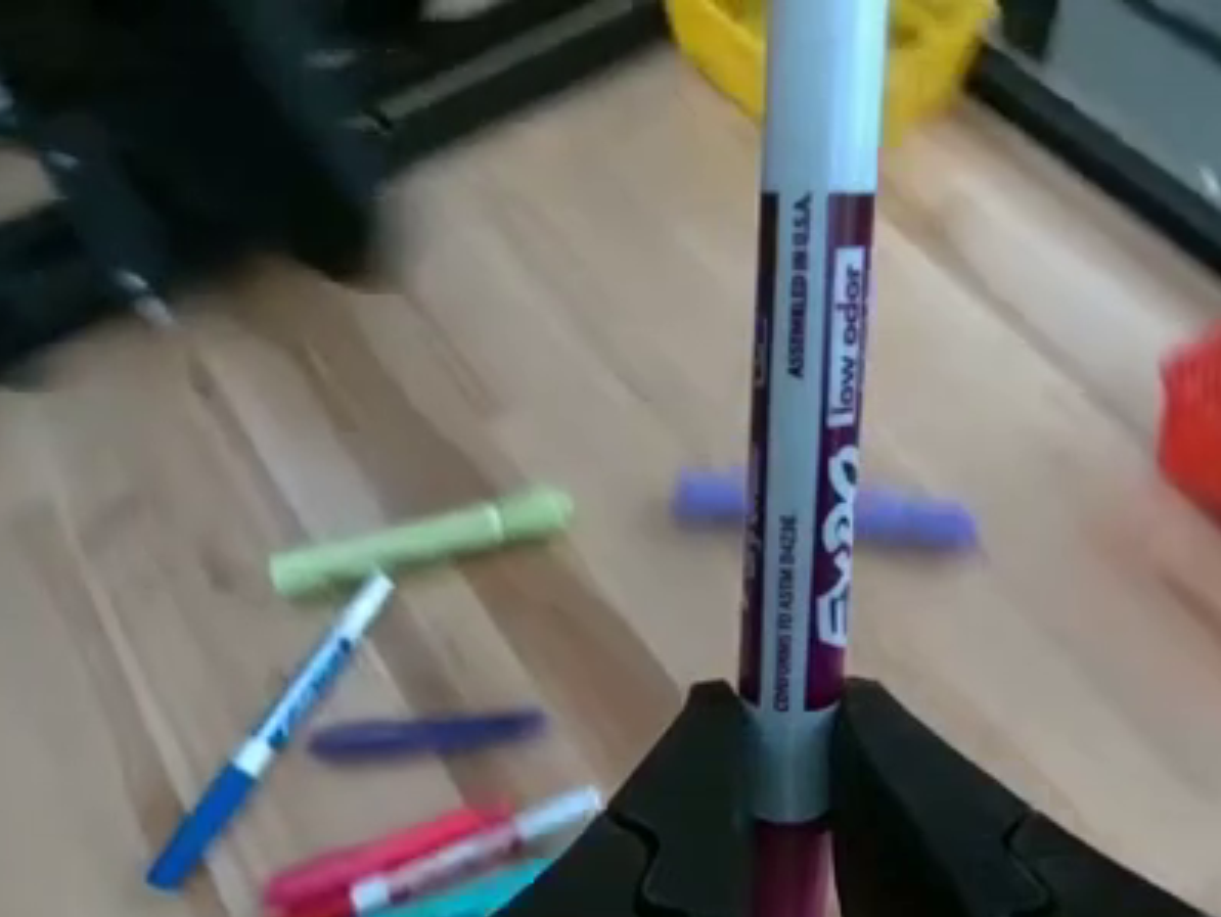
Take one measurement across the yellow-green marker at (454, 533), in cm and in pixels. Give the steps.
Physical size ≈ 12.4 cm
Edges: (271, 579), (572, 504)
Size in pixels = √((572 − 271)² + (579 − 504)²) = 310 px
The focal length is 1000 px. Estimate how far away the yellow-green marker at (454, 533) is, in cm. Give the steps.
Depth = focal length × physical size ÷ size in pixels = 1000 × 12.4 ÷ 310 = 40.0 cm
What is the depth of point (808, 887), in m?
0.096
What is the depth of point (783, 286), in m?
0.086
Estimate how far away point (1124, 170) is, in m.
0.485
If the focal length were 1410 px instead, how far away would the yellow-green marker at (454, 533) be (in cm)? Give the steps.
Depth = focal length × physical size ÷ size in pixels = 1410 × 12.4 ÷ 310 = 56.4 cm
